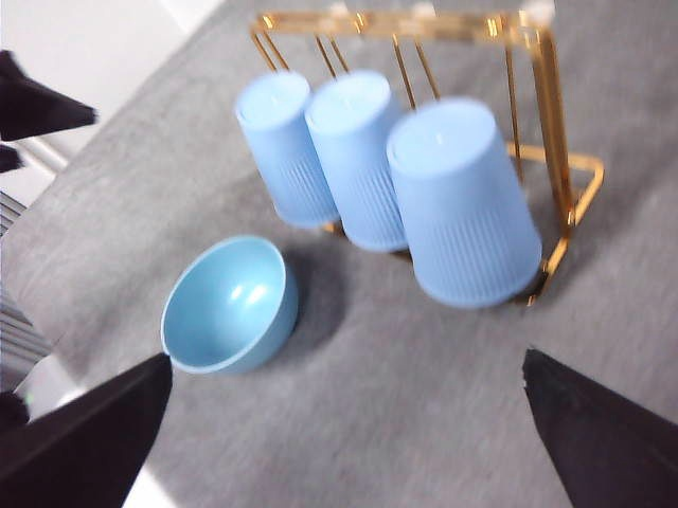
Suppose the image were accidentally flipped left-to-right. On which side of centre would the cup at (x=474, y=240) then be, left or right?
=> left
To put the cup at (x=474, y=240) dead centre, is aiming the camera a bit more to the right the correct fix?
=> yes
